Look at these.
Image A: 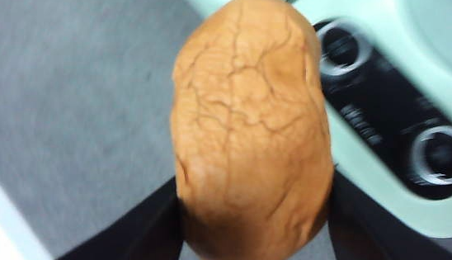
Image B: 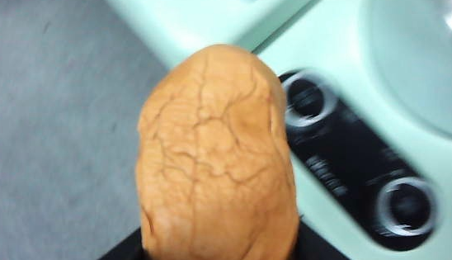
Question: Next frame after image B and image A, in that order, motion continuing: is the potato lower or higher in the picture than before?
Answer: Higher

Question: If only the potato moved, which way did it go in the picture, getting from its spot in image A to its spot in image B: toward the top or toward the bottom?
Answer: Toward the bottom

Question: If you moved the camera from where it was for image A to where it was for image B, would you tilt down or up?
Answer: Up

